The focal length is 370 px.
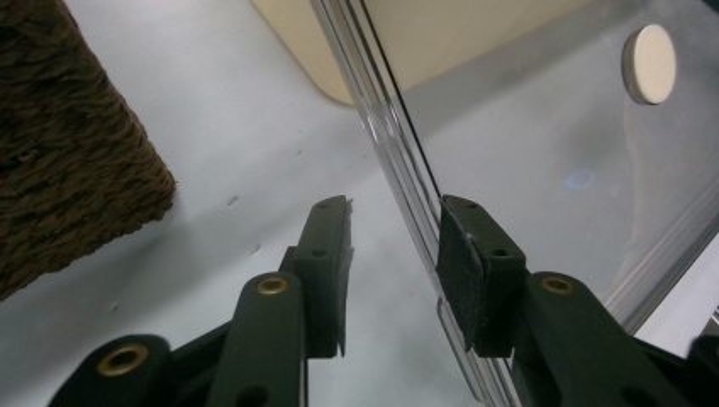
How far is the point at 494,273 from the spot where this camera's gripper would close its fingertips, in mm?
44

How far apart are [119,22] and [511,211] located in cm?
20.4

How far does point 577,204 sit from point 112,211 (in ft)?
0.67

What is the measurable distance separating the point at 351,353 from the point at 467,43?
7.00 inches

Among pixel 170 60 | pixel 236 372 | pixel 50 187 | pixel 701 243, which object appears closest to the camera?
pixel 236 372

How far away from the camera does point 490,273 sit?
7.2 cm

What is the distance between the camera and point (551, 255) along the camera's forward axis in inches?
6.79

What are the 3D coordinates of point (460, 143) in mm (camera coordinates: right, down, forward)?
(52, -30, 185)

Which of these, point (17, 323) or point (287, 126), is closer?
point (17, 323)

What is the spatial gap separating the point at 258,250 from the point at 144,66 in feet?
0.33

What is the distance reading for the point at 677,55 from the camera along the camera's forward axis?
265 mm

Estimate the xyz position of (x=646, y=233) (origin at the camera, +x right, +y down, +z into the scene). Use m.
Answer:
(0.152, 0.016, 0.192)

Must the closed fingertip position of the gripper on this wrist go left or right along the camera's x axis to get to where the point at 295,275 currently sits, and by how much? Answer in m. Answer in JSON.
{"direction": "left", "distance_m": 0.023}

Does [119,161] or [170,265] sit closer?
[119,161]

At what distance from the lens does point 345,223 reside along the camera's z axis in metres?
0.09

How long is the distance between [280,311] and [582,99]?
0.766 feet

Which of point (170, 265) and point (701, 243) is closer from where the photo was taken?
point (170, 265)

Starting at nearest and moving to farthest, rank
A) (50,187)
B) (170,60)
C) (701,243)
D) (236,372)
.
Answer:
(236,372) → (50,187) → (170,60) → (701,243)

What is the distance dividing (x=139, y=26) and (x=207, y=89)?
0.05 meters

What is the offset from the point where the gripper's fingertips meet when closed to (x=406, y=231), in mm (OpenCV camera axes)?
(10, 6, 47)

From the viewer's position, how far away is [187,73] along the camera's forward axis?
0.547ft

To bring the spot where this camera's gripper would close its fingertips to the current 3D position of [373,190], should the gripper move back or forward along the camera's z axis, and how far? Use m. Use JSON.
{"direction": "forward", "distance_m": 0.052}

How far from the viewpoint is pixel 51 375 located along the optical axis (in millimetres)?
114

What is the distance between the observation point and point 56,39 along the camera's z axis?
6.4cm

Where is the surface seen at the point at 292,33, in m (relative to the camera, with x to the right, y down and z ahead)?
(-0.033, -0.085, 0.183)

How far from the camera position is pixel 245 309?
0.201 feet

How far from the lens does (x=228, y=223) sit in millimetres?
145
